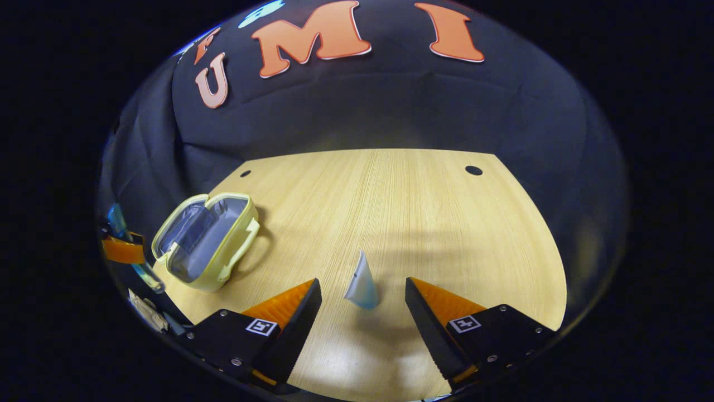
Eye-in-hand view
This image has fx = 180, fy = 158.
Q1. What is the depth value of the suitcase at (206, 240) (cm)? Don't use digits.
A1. Thirty-six centimetres.

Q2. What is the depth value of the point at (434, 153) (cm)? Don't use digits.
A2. Fifty-three centimetres.

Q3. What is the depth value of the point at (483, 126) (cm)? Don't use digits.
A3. Forty-one centimetres.

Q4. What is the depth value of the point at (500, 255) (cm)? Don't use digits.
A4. Twenty-four centimetres.

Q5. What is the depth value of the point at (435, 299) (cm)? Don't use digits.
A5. Ten centimetres.

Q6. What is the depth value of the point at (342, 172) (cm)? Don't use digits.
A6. Fifty-two centimetres.

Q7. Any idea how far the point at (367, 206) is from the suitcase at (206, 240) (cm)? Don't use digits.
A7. Forty-six centimetres.

